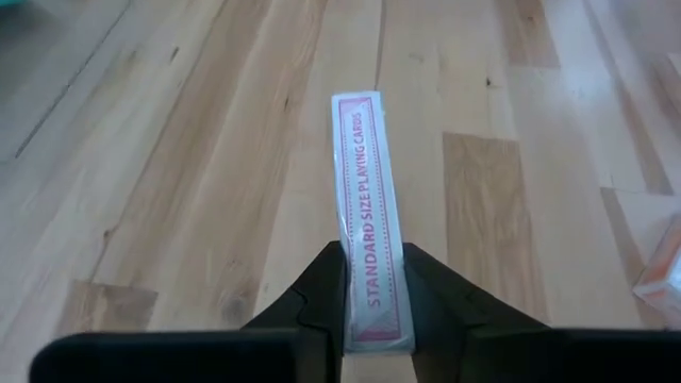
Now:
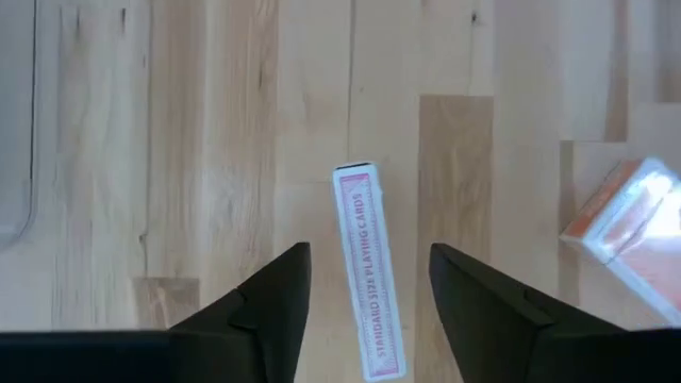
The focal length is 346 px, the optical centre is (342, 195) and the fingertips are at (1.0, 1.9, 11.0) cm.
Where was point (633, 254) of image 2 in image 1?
out of view
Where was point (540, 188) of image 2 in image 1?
[590, 232]
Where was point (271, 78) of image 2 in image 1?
[297, 103]
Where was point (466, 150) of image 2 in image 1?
[497, 186]
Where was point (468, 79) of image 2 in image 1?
[489, 125]
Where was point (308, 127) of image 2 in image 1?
[325, 146]
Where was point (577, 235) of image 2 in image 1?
[657, 279]
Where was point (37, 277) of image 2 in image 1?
out of view
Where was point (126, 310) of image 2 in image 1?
[43, 321]
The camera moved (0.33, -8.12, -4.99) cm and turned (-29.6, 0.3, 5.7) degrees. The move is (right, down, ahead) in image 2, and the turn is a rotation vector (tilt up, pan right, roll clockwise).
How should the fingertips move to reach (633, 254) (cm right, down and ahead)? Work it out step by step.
Match in image 1: out of view, so can't triangulate
Depth by eye: about 19.9 cm
Right of the camera: about 17.0 cm
Down from the camera: about 3.5 cm
Offset = (right, down, depth) - fingertips = (17.0, 3.5, 19.9) - (1.0, 1.9, 11.0) = (16.0, 1.6, 8.9) cm
Between the fingers? no
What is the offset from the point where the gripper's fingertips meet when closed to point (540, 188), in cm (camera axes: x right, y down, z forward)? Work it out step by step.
Match in image 1: (590, 232)
Lens distortion: small
Without the rotation = (590, 232) rotated by (29.6, -0.3, -5.7) degrees = (606, 16)
Parallax in y = 16 - 188 = -172 px
Pixels from centre = 16 - 195 = -179 px
Depth = (focal length * move down - pixels from centre * move ahead) / parallax = (346 * (-8.12) - (-179) * (-4.99)) / (-172) = (-2809.52 - 893.21) / (-172) = -3702.73 / (-172) = 21.5 cm
Right of the camera = (x - centre x) * depth / focal length = (540 - 342) * 21.5 / 346 = 12.3 cm
Down from the camera = (y - centre y) * depth / focal length = (188 - 195) * 21.5 / 346 = -0.4 cm
Offset = (right, down, depth) - fingertips = (12.3, -0.4, 21.5) - (1.0, 1.9, 11.0) = (11.3, -2.3, 10.5) cm
Between the fingers? no
